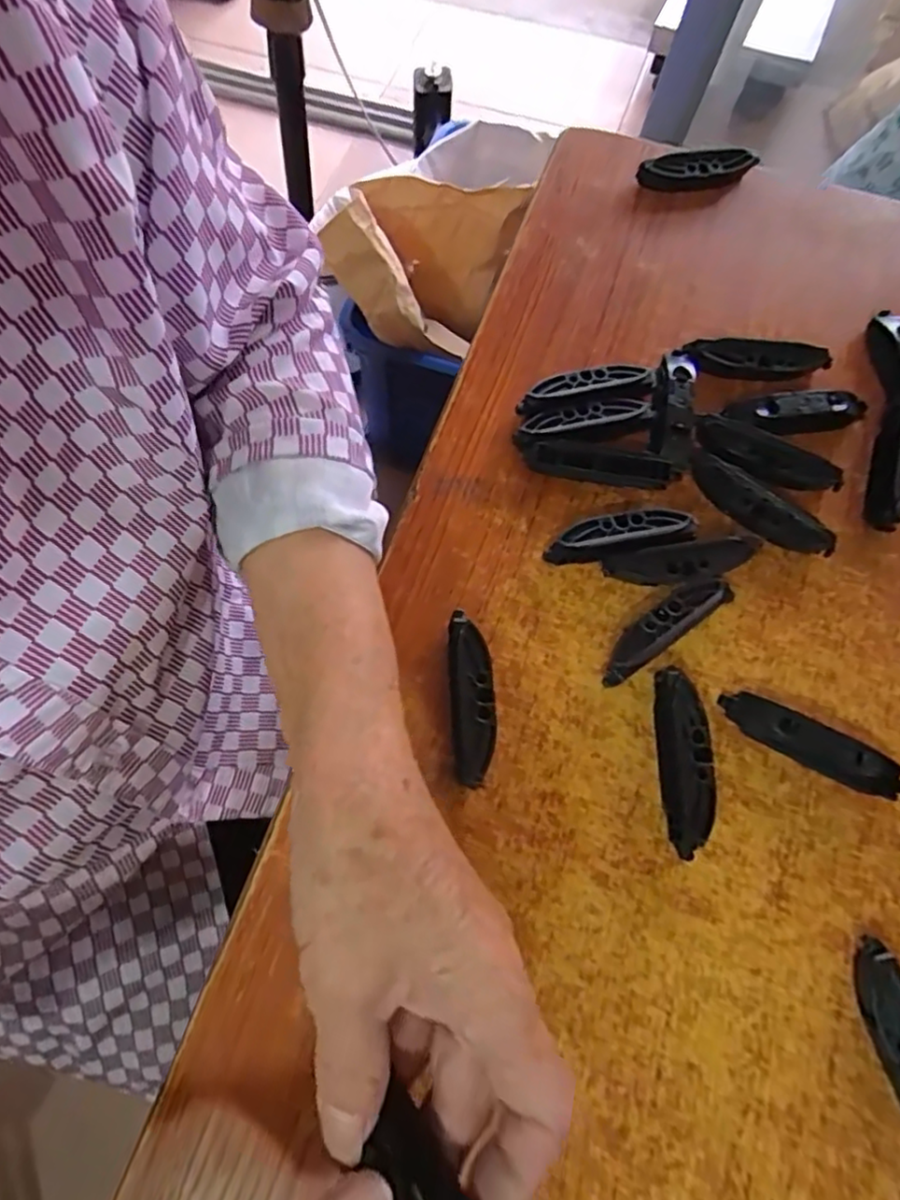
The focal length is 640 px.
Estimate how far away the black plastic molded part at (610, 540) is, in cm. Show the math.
Edge pixels: (542, 556), (696, 521)
Actual size ≈ 8.4 cm
Size in the image = √((696 − 542)² + (556 − 521)²) = 158 px
Depth = focal length × actual size ÷ size in the image = 640 × 8.4 ÷ 158 = 34.0 cm
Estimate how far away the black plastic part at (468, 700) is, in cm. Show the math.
Edge pixels: (461, 610), (473, 789)
Actual size ≈ 8.8 cm
Size in the image = √((473 − 461)² + (789 − 610)²) = 179 px
Depth = focal length × actual size ÷ size in the image = 640 × 8.8 ÷ 179 = 31.5 cm
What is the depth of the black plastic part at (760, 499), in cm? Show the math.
Edge pixels: (689, 466), (831, 555)
Actual size ≈ 8.9 cm
Size in the image = √((831 − 689)² + (555 − 466)²) = 168 px
Depth = focal length × actual size ÷ size in the image = 640 × 8.9 ÷ 168 = 33.9 cm
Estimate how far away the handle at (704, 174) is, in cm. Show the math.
Edge pixels: (636, 172), (757, 164)
Actual size ≈ 8.4 cm
Size in the image = √((757 − 636)² + (172 − 164)²) = 121 px
Depth = focal length × actual size ÷ size in the image = 640 × 8.4 ÷ 121 = 44.4 cm
